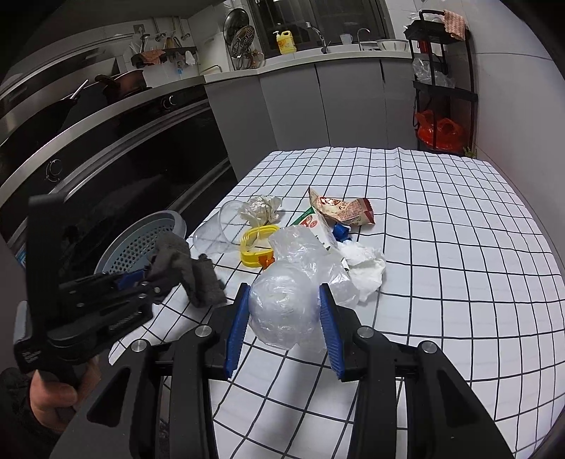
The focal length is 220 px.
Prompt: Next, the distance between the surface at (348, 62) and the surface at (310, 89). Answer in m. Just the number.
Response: 0.277

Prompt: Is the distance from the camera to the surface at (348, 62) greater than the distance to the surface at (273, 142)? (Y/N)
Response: N.

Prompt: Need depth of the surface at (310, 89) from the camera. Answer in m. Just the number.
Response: 0.993

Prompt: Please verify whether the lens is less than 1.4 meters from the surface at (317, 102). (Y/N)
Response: Y.

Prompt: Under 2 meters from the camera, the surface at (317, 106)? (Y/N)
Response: Y.

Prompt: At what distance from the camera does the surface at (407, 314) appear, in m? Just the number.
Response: 0.192

